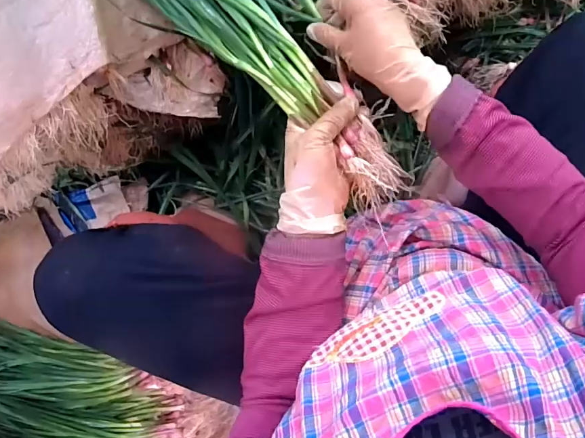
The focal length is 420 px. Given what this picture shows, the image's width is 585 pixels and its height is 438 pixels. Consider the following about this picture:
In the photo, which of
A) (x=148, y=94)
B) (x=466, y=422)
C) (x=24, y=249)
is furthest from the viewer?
(x=24, y=249)

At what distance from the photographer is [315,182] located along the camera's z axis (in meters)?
0.377

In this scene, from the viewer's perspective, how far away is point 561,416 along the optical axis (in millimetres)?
187

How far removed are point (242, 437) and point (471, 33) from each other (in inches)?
26.96

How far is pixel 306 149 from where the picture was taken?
377 mm

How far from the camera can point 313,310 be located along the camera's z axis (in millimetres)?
384

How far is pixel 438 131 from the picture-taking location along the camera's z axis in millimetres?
358

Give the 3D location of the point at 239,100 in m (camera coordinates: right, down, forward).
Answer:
(-0.076, -0.169, 0.578)

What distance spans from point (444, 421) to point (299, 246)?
204mm

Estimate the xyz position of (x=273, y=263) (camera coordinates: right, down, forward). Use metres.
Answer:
(-0.017, 0.042, 0.389)

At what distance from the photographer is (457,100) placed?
1.102 ft

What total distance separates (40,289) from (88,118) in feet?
0.711

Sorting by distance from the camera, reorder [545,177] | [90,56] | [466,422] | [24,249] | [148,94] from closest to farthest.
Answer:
1. [466,422]
2. [545,177]
3. [90,56]
4. [148,94]
5. [24,249]

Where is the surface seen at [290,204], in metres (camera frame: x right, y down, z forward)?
(-0.002, -0.013, 0.382)

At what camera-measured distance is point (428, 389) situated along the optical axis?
249mm

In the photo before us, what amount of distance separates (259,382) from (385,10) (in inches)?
14.85

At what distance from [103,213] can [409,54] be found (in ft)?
1.700

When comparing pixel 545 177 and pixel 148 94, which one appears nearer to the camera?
pixel 545 177

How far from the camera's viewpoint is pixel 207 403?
2.097 ft

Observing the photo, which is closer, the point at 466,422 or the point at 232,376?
the point at 466,422

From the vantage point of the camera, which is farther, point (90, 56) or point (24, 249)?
point (24, 249)

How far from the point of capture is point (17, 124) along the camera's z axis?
371mm

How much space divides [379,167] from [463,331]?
0.193 m
